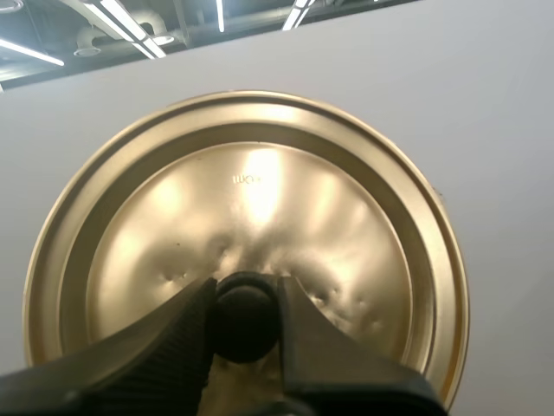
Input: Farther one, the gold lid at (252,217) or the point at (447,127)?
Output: the point at (447,127)
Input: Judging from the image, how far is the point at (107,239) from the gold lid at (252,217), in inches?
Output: 2.6 in
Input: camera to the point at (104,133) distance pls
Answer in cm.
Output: 36.2 cm
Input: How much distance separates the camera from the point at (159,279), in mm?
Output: 146 mm
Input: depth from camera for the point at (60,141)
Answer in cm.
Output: 36.0 cm
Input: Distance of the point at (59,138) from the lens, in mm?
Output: 359 mm
